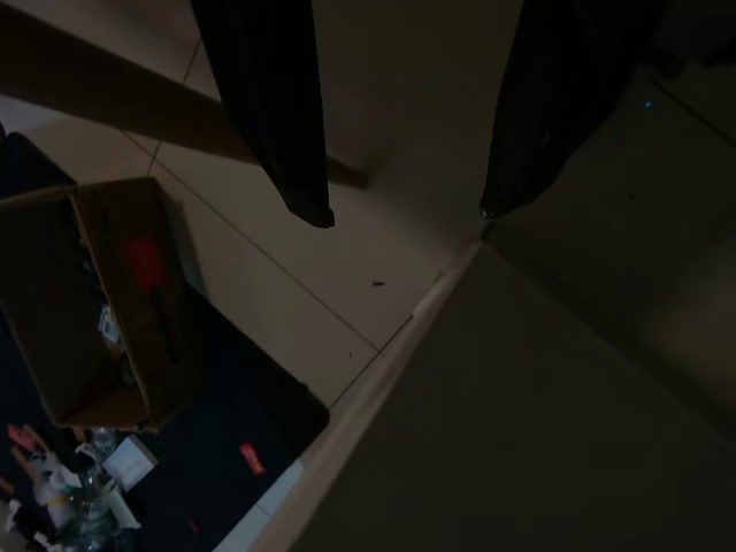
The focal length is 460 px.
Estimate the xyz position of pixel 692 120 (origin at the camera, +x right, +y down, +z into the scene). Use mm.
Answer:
(398, -202, 568)

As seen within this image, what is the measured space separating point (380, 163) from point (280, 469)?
0.659m

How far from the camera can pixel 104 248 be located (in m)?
0.765

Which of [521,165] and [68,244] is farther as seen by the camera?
[68,244]

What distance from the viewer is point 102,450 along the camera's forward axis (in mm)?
1128

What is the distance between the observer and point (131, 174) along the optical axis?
0.899m

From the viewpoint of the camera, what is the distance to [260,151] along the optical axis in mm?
80

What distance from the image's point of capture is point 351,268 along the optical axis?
0.806 meters

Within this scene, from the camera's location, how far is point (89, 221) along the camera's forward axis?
2.443 ft

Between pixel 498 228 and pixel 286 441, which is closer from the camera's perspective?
pixel 498 228

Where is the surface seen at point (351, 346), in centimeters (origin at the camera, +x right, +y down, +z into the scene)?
(-3.5, 11.5, 83.6)

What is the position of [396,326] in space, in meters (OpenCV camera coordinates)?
(0.044, 0.073, 0.794)

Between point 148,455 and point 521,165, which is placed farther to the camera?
point 148,455

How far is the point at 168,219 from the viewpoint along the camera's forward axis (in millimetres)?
909

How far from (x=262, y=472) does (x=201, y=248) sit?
0.490 meters

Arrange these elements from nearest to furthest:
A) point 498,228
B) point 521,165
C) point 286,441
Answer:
point 521,165 → point 498,228 → point 286,441

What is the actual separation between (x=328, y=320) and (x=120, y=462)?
72.3 cm

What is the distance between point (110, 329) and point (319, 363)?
0.481 m

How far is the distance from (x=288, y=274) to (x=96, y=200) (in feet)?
1.116

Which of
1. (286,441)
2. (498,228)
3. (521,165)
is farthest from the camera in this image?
(286,441)

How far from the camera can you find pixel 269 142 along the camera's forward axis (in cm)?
7.7

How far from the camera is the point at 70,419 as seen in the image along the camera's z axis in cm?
92.3

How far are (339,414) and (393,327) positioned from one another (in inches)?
8.43
